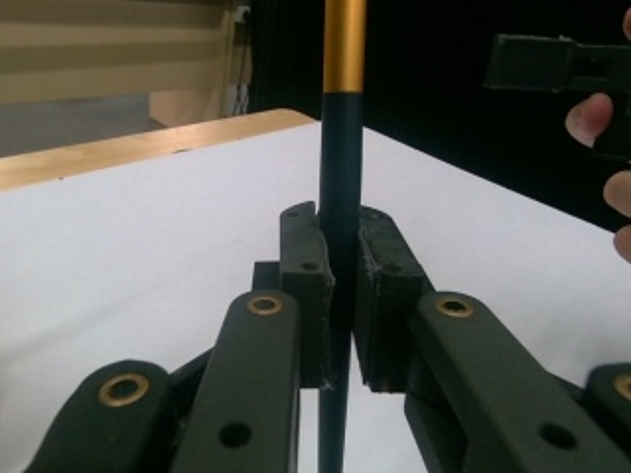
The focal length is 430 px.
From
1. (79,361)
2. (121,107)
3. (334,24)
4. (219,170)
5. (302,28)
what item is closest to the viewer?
(334,24)

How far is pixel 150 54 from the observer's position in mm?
1556

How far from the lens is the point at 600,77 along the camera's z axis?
0.20 meters

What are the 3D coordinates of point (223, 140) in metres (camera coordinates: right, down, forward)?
(-0.113, -0.117, 0.518)

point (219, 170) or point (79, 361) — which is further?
point (219, 170)

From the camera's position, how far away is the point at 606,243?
1.432ft

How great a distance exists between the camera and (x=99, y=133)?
1.95 metres

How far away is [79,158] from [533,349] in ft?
1.41

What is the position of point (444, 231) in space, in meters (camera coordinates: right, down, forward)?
(0.117, -0.005, 0.400)

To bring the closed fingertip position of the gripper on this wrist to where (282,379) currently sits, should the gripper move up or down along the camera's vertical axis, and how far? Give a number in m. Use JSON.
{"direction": "down", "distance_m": 0.018}

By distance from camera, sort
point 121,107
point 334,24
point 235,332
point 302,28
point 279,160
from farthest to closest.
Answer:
point 121,107 → point 302,28 → point 279,160 → point 334,24 → point 235,332

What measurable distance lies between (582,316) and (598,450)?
1.086 ft

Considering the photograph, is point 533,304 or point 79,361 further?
point 533,304

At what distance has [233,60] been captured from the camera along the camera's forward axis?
1765 mm

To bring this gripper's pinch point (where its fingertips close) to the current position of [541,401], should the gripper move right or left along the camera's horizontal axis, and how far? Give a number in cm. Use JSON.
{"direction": "right", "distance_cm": 2.5}

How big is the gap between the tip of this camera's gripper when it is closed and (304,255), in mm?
25

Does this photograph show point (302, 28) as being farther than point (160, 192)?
Yes

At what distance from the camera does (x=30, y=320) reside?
0.22 meters

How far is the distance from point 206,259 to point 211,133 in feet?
0.94

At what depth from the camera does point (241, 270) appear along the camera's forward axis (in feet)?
0.97

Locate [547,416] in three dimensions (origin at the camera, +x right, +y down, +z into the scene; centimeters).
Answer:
(2.8, 2.2, 5.3)

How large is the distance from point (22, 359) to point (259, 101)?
141.4 cm

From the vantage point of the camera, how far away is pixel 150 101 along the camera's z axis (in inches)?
86.71

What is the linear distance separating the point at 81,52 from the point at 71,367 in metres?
1.51

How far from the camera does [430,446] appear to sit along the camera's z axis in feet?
0.23

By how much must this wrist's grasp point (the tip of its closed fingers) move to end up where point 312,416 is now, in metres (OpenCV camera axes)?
(-0.005, 0.087, 0.100)

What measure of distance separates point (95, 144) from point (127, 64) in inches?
49.93
